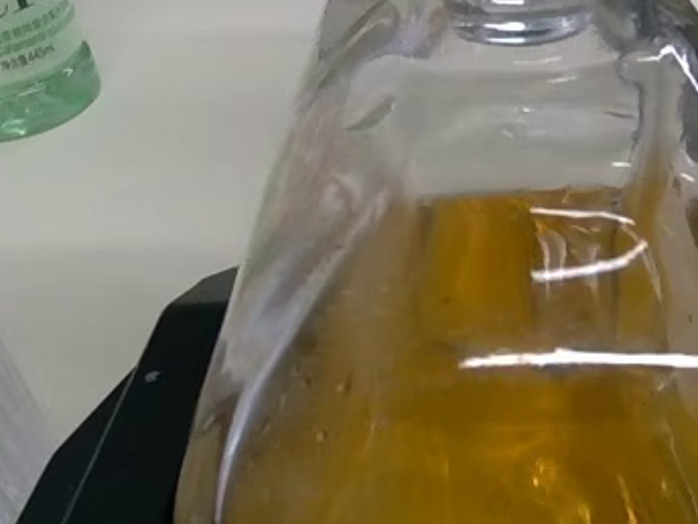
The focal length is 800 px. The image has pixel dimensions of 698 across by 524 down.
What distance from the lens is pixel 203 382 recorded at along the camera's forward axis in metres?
0.064

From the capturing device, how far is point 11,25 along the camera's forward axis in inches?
11.72

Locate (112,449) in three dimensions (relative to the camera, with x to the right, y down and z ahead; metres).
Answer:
(-0.017, 0.014, 0.063)

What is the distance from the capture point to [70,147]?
31.3cm

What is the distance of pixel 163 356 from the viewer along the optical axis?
0.067 meters

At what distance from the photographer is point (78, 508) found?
60 millimetres

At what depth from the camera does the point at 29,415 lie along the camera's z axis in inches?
5.41

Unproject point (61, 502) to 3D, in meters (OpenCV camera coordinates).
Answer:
(-0.020, 0.017, 0.061)

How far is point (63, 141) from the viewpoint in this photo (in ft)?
1.040

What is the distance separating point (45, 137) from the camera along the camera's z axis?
1.054ft

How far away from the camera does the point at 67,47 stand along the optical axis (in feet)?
1.050

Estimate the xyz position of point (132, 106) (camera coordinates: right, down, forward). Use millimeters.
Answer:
(-87, -63, 331)
